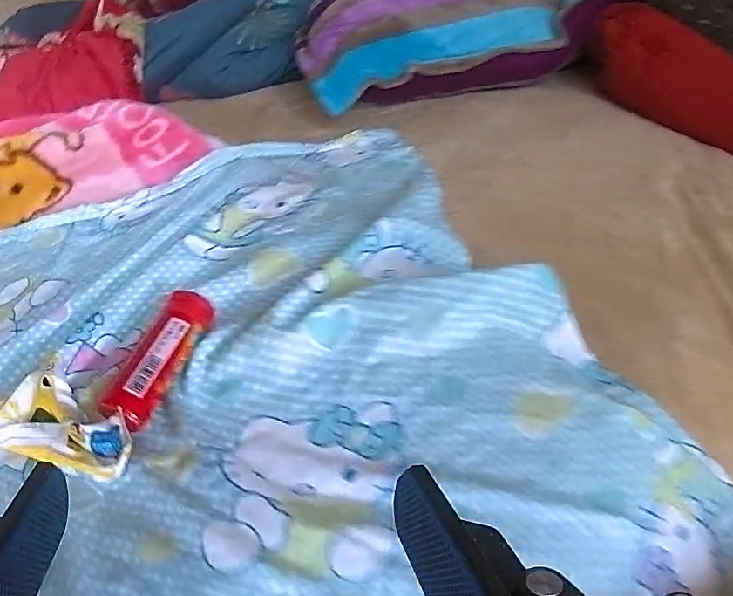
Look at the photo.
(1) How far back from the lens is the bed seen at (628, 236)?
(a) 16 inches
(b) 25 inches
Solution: a
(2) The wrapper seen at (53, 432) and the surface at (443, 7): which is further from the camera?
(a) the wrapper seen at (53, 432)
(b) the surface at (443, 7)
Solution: b
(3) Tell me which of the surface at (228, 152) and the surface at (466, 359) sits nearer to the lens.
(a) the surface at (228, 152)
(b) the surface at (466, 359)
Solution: b
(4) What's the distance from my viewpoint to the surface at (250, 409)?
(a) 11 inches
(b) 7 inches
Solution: a
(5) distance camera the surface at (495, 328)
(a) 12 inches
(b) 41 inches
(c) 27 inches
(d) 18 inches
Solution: a
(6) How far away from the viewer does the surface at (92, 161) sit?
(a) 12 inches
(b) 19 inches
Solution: b
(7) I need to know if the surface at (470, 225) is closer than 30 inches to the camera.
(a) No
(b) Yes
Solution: b
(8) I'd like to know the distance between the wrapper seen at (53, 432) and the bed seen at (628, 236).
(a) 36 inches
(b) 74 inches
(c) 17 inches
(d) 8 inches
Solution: c
